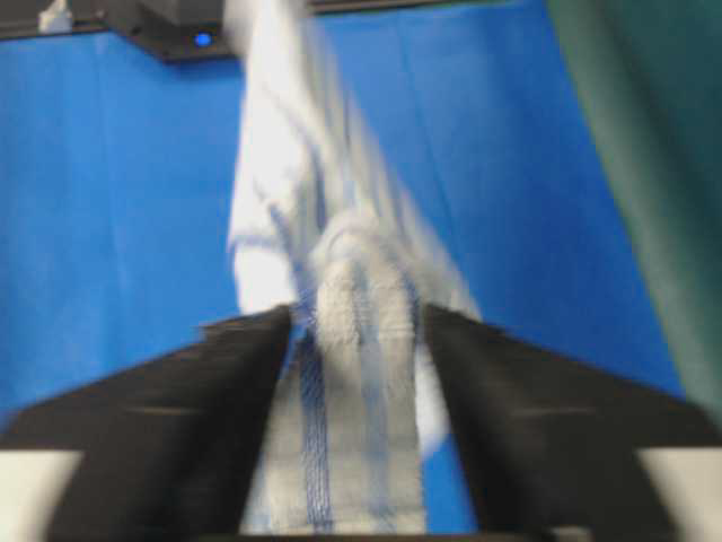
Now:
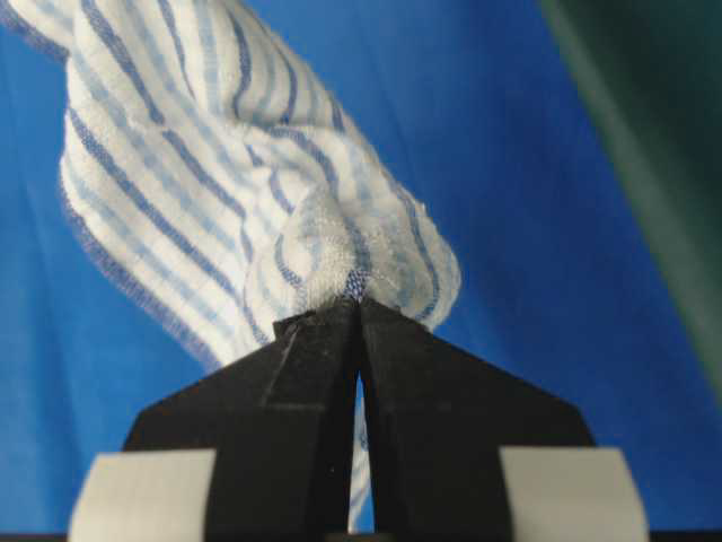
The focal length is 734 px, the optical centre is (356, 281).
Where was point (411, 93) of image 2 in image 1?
[462, 170]
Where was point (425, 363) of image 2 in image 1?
on the gripper
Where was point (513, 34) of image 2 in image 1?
[559, 127]
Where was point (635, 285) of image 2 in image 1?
[651, 366]
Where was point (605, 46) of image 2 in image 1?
[641, 149]
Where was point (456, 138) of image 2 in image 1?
[499, 215]
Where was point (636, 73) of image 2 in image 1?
[668, 176]
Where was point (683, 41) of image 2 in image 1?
[712, 153]
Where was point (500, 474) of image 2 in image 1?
on the gripper
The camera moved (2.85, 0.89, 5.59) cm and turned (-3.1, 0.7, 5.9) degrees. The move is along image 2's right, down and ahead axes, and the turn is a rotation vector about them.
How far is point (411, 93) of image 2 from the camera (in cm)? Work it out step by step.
Same point in image 1: (462, 170)
Lens distortion: small
With the camera's turn undone = (462, 170) rotated by (3.1, -0.7, -5.9) degrees = (440, 119)
Shift in x = 440 − 411 = 29 px
Pixels from centre = 440 − 356 = 84 px
Depth = (focal length × move right − pixels from centre × move ahead) / shift = (734 × 2.85 − 84 × 5.59) / 29 = (2091.9 − 469.56) / 29 = 1622.34 / 29 = 55.9 cm
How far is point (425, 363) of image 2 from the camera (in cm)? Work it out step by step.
Same point in image 1: it moves with the camera, so can't triangulate
Estimated depth ≈ 10.6 cm
